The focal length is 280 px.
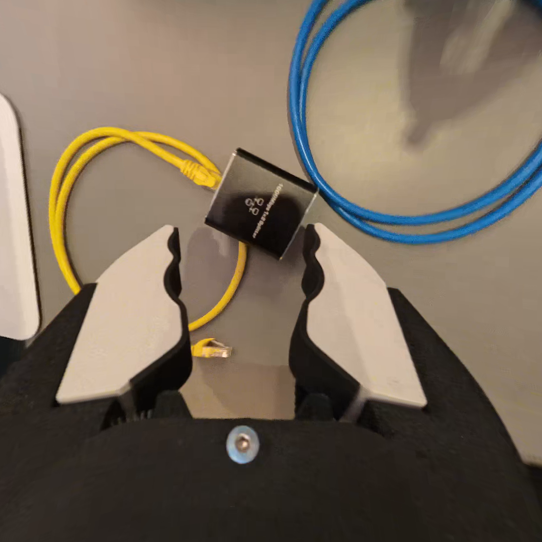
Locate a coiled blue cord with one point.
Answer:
(435,105)

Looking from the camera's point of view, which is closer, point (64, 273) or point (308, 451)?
point (308, 451)

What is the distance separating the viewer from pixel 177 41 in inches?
6.77

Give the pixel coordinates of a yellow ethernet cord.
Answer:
[63,197]

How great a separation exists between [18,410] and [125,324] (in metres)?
0.03

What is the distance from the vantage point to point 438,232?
0.19 m

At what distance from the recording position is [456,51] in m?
0.16

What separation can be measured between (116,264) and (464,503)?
10.2cm

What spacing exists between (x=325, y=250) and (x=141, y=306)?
0.223ft

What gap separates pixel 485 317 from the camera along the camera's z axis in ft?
0.66

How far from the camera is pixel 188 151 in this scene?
0.620ft

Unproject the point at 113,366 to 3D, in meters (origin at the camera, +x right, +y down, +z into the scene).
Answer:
(-0.037, 0.021, 0.065)

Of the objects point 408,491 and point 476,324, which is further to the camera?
point 476,324

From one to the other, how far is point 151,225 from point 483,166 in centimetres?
22.5

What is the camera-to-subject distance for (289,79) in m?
0.16

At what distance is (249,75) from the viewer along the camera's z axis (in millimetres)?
173

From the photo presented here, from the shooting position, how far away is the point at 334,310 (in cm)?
8.5

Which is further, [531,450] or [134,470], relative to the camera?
[531,450]

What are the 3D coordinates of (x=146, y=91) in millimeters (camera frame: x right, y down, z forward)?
(-91, -130, 184)

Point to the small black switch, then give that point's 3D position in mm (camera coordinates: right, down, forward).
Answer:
(260, 205), at (-8, -43, 173)
